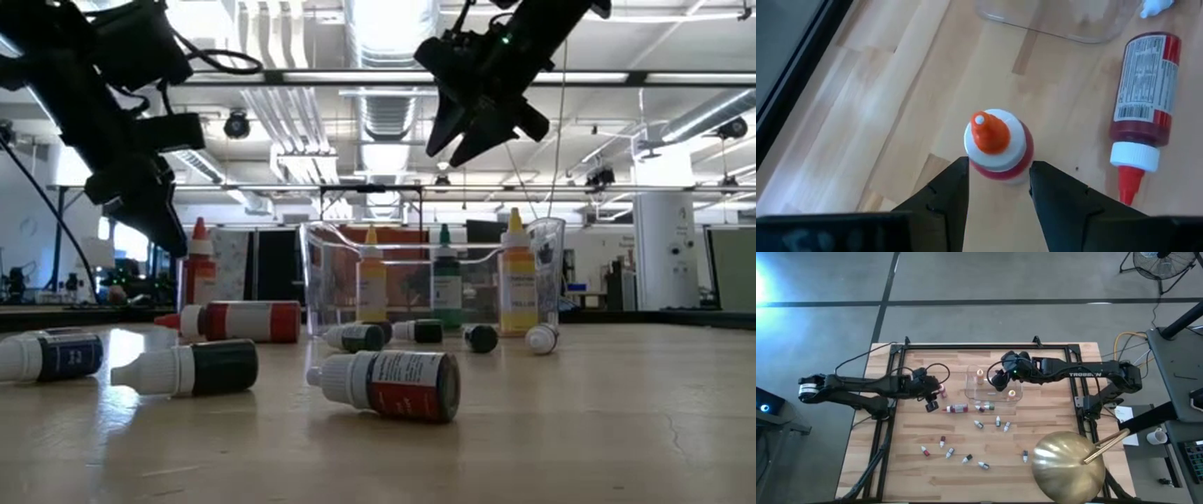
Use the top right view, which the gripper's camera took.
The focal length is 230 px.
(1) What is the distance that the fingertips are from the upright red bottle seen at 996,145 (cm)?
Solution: 2.1 centimeters
